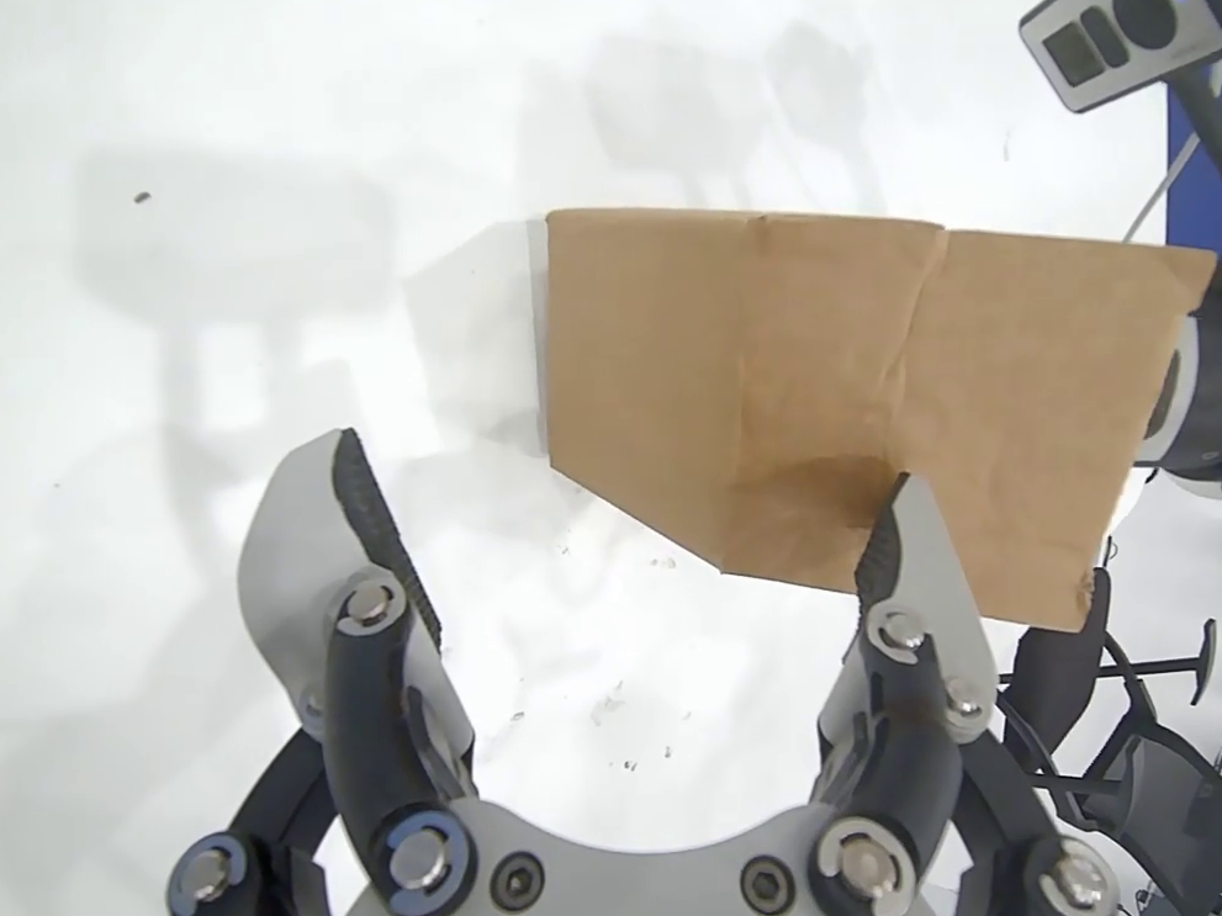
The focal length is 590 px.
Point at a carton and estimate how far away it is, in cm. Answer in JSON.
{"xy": [855, 397], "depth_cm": 11.8}
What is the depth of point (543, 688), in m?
0.22
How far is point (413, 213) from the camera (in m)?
0.17
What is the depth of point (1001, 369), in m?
0.11
